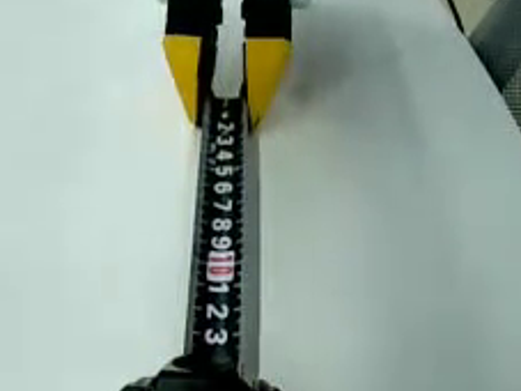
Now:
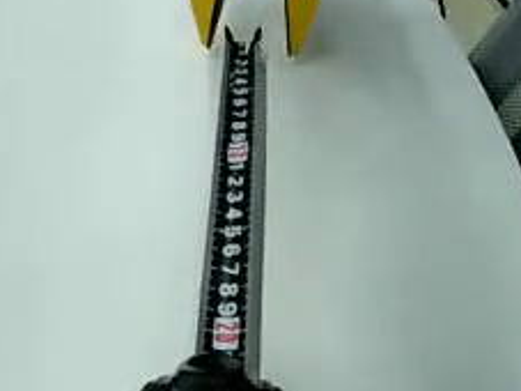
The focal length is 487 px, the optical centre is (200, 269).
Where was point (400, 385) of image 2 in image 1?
[416, 390]
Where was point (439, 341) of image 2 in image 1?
[456, 341]
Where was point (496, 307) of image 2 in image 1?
[515, 302]
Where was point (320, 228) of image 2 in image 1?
[323, 225]
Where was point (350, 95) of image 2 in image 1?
[350, 86]
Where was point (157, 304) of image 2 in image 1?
[150, 311]
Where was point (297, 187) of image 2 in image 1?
[297, 182]
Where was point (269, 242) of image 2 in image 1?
[269, 241]
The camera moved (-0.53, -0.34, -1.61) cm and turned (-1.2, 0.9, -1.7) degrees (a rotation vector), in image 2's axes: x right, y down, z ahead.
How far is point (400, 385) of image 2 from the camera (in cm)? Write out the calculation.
Same point in image 1: (416, 390)
Lens distortion: too large to triangulate
Depth ≈ 19.4 cm
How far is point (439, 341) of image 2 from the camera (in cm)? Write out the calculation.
Same point in image 1: (456, 341)
Lens distortion: too large to triangulate
Depth ≈ 20.3 cm
